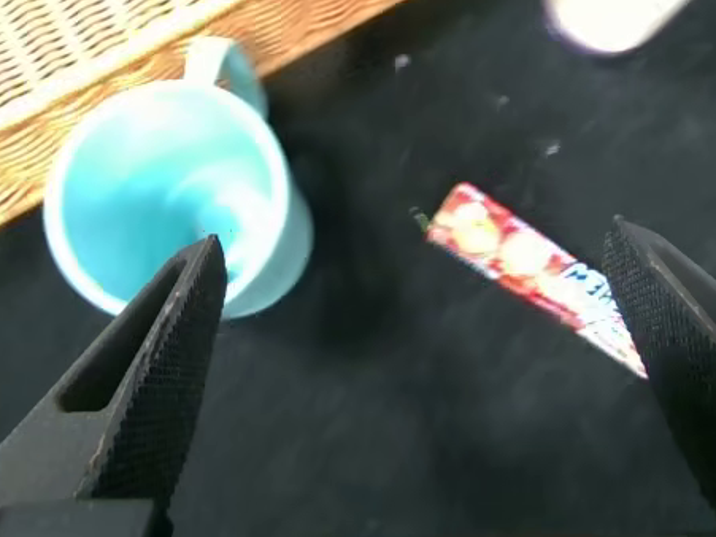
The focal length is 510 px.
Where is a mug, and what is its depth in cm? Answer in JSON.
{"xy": [169, 216], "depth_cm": 24.5}
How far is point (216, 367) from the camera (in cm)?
24.9
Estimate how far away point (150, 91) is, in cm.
17.1
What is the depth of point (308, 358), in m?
0.249
